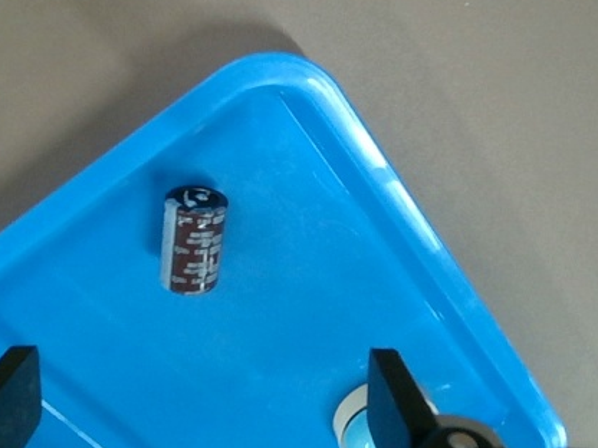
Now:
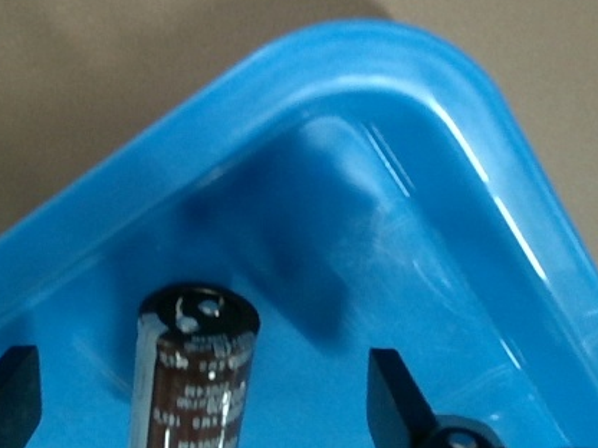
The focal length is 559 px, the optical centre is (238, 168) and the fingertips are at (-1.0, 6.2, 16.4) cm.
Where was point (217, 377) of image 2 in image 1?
[207, 228]
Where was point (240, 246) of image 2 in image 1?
[217, 165]
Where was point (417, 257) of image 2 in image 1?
[314, 170]
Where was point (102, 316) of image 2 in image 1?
[142, 205]
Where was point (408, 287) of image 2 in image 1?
[311, 187]
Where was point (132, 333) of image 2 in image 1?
[161, 210]
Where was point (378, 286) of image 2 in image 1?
[294, 186]
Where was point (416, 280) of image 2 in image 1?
[315, 183]
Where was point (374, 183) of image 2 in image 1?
[289, 130]
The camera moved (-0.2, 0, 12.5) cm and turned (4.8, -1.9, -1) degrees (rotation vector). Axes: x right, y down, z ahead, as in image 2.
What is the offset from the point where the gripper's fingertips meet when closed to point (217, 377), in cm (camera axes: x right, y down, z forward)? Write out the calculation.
In image 1: (207, 228)
Lens distortion: small
With the camera's turn undone = (207, 228) rotated by (-4.8, 1.9, 1) degrees = (224, 275)
Parallax in y = 275 - 377 = -102 px
Pixels from centre = 275 - 168 = 107 px
Depth = (focal length × move down - pixels from centre × move ahead) / parallax = (559 × 0 - 107 × 12.5) / (-102) = (0 - 1337.5) / (-102) = -1337.5 / (-102) = 13.1 cm
Right of the camera = (x - centre x) × depth / focal length = (217 - 238) × 13.1 / 559 = -0.5 cm
Down from the camera = (y - centre y) × depth / focal length = (377 - 168) × 13.1 / 559 = 4.9 cm
From the fingertips = (right, down, depth) - fingertips = (-0.5, 4.9, 13.1) - (-1.0, 6.2, 16.4) = (0.5, -1.3, -3.3) cm
Between the fingers? maybe
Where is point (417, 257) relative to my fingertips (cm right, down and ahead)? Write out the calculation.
In image 1: (314, 170)
Lens distortion: small
With the camera's turn undone = (314, 170) rotated by (-4.8, 1.9, 1) degrees = (333, 219)
Parallax in x = 333 - 417 = -84 px
Pixels from centre = 333 - 238 = 95 px
Depth = (focal length × move right - pixels from centre × move ahead) / parallax = (559 × (-0.2) - 95 × 12.5) / (-84) = (-111.8 - 1187.5) / (-84) = -1299.3 / (-84) = 15.5 cm
Right of the camera = (x - centre x) × depth / focal length = (417 - 238) × 15.5 / 559 = 5.0 cm
Down from the camera = (y - centre y) × depth / focal length = (257 - 168) × 15.5 / 559 = 2.5 cm
From the fingertips = (right, down, depth) - fingertips = (5.0, 2.5, 15.5) - (-1.0, 6.2, 16.4) = (6.0, -3.7, -0.9) cm
Between the fingers? no
